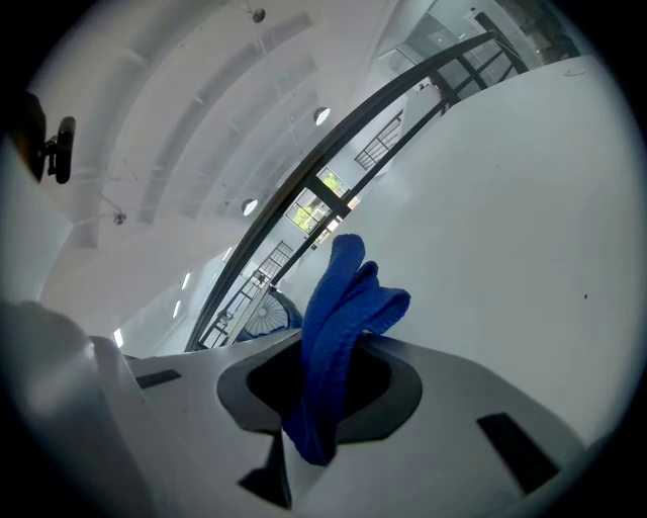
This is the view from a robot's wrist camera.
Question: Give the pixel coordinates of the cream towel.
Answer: no cream towel in view

